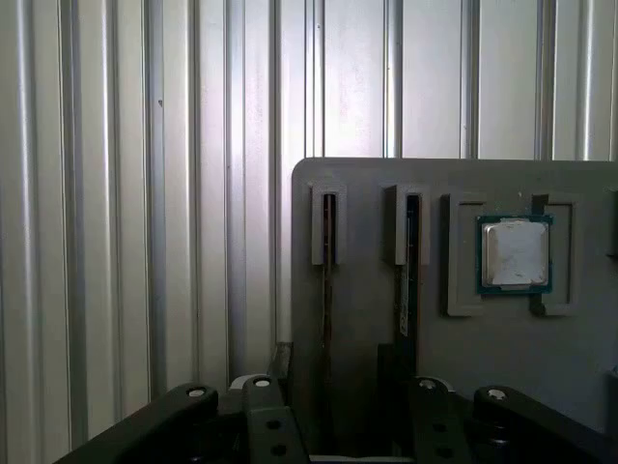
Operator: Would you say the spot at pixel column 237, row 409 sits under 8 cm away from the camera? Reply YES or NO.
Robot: NO.
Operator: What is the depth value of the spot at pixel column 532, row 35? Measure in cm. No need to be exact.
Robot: Roughly 19 cm from the viewpoint.
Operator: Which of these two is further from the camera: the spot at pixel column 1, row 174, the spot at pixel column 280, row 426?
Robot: The spot at pixel column 1, row 174 is the more distant one.
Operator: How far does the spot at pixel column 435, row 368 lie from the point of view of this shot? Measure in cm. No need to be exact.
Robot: 19 cm.
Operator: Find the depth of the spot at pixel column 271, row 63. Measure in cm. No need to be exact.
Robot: Its depth is about 19 cm.
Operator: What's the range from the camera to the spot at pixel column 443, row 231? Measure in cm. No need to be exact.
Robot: The depth is 18 cm.
